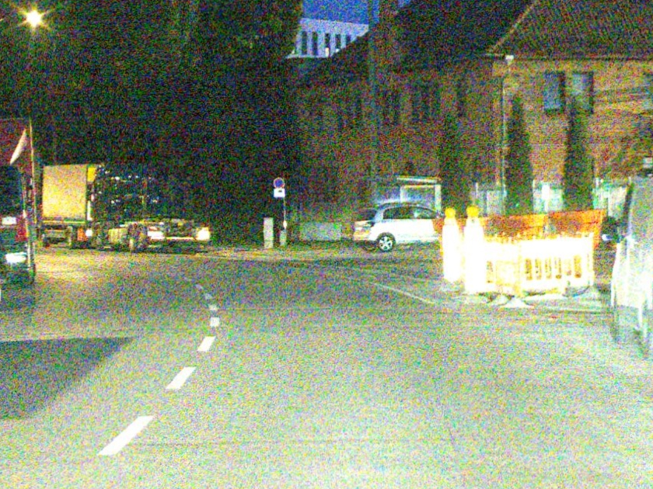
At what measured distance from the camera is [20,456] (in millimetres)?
17514

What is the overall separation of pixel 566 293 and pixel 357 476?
2953 centimetres

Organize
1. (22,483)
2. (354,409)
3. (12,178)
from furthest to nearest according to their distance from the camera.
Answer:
1. (12,178)
2. (354,409)
3. (22,483)

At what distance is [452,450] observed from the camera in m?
17.6

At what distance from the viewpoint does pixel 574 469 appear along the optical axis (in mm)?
16132

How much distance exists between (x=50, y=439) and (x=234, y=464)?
2.49 meters

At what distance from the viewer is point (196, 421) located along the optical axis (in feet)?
65.7

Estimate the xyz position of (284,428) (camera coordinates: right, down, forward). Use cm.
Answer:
(-30, 132, 1931)

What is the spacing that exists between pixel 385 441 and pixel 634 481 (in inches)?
120

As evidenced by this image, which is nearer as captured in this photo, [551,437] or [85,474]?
[85,474]

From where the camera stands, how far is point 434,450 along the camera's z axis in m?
17.6

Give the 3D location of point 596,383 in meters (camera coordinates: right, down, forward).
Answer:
(2.51, 1.29, 24.71)

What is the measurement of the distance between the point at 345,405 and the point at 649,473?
223 inches

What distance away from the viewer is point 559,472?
1609 cm

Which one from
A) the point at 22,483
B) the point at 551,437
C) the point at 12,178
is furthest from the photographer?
the point at 12,178

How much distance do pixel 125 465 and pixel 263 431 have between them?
2.69 metres

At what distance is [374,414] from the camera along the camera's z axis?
20692 millimetres

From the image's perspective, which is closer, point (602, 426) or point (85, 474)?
point (85, 474)

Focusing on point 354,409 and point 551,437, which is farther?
point 354,409

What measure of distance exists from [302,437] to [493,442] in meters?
1.35

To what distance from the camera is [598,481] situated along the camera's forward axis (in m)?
15.6

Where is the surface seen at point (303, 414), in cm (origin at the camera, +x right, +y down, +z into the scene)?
(-18, 130, 2059)

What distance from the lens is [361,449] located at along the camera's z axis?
1749cm
